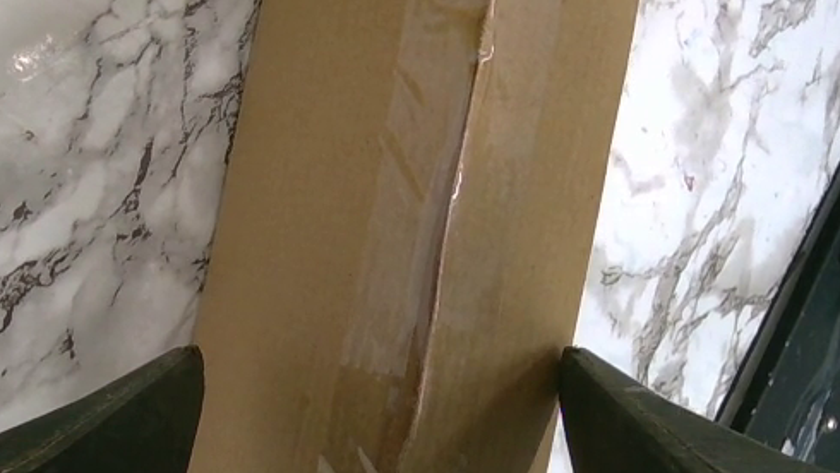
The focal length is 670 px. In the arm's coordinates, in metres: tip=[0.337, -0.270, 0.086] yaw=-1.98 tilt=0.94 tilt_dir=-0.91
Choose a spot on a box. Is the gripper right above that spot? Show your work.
Box: pixel (441, 48)
Spot straight below the gripper: (377, 363)
Offset right in the picture ≈ 0.002 m
Offset up in the picture ≈ 0.064 m
Picture right, in the arm's axes = (cos(yaw), sin(yaw)) = (cos(-1.98), sin(-1.98)) = (-0.398, -0.917)
Picture up, in the arm's axes = (-sin(yaw), cos(yaw)) = (0.917, -0.398)
Move = offset right × picture right + offset up × picture up = 0.002 × (-0.398, -0.917) + 0.064 × (0.917, -0.398) = (0.058, -0.027) m
Goal = tip + move = (0.337, -0.270) + (0.058, -0.027) = (0.395, -0.297) m
Distance to move = √(0.058² + (-0.027)²) = 0.064 m
Lined up (within 0.02 m)? 0.064 ≥ 0.02, so no
